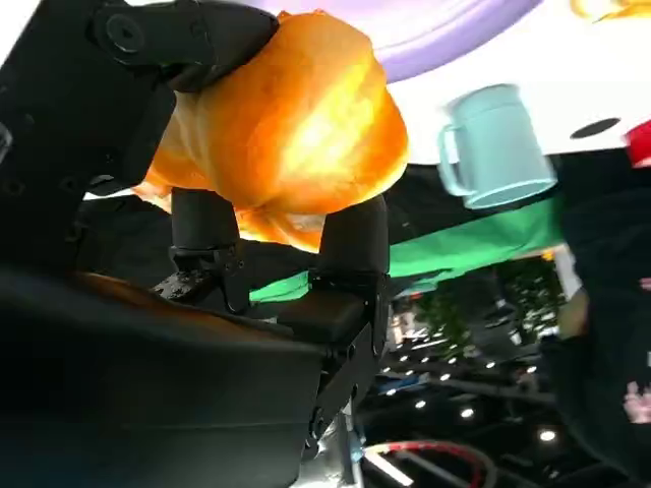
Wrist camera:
How far is the spot at <404, 455> from where the picture was taken?
approx. 9.5 feet

Camera distance of the spot at <522, 228>?
approx. 3.0 feet

Quick one: the spot at <453, 470> nearer the lens than the spot at <447, 151>? Yes or no?
no

